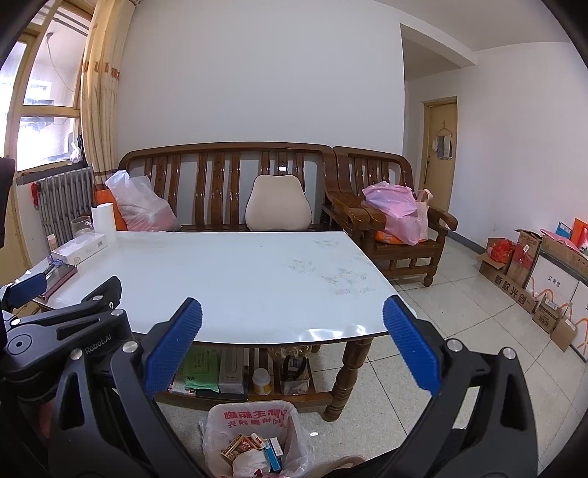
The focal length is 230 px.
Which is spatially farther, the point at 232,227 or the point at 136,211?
the point at 232,227

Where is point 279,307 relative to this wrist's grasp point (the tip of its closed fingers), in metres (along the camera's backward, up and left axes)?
(-0.256, -0.090, 0.028)

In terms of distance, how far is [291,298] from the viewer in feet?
1.37

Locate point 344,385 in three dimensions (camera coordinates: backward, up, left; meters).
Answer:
(-0.485, -0.387, -0.131)

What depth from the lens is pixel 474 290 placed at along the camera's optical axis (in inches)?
50.54

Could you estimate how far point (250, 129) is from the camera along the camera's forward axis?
1477 mm

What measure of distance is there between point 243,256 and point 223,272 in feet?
0.32

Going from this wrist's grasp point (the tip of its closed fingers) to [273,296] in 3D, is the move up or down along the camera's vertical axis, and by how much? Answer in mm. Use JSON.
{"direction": "down", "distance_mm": 78}

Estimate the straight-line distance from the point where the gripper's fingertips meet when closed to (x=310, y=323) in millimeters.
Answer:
247

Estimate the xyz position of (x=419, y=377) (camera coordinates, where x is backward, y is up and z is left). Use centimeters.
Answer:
(-6.9, -5.8, -5.2)

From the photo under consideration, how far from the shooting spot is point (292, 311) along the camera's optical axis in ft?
1.24

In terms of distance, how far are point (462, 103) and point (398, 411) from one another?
3.18 metres

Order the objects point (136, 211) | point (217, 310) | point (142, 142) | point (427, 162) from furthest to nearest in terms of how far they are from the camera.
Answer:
point (427, 162), point (142, 142), point (136, 211), point (217, 310)

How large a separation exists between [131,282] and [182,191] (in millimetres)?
1269

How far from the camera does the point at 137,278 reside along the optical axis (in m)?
0.42

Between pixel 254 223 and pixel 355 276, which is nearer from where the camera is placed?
pixel 355 276

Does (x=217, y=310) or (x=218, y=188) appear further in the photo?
(x=218, y=188)

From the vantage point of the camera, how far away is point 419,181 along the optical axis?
123.37 inches

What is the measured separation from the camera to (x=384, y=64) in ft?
4.58

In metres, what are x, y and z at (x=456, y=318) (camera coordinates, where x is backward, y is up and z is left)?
(-1.028, -0.491, -0.966)

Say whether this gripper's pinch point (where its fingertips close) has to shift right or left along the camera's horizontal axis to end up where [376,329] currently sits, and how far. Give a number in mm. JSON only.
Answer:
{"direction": "right", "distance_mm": 138}

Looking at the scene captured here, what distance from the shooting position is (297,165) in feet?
5.18

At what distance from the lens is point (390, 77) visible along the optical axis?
1448mm

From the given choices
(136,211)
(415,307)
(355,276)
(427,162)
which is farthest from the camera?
(427,162)

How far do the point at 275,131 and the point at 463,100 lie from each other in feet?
8.13

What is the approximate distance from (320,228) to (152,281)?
1240 millimetres

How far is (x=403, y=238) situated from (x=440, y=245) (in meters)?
0.36
